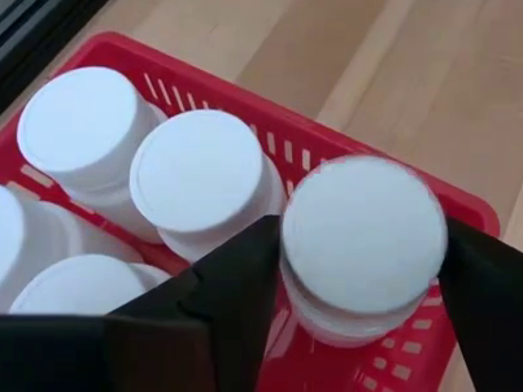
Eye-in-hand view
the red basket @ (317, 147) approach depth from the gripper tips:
0.028 meters
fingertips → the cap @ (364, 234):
0.023 meters
